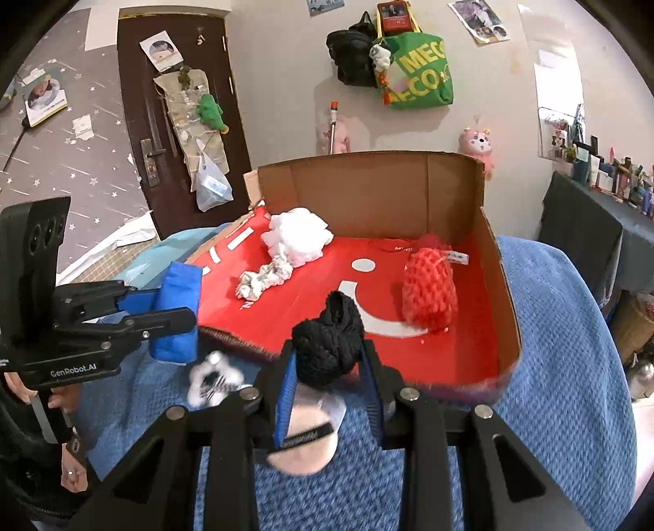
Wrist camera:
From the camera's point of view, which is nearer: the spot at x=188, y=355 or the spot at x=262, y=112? the spot at x=188, y=355
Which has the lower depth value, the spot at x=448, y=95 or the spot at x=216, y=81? the spot at x=448, y=95
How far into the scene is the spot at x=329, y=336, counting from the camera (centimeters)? 10.5 cm
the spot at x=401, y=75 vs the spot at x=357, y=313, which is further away the spot at x=401, y=75
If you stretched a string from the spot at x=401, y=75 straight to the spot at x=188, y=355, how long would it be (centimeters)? 116.4 cm
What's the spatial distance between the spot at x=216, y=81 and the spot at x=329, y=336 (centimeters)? 173.6 cm
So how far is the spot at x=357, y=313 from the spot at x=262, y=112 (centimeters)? 162.5 cm
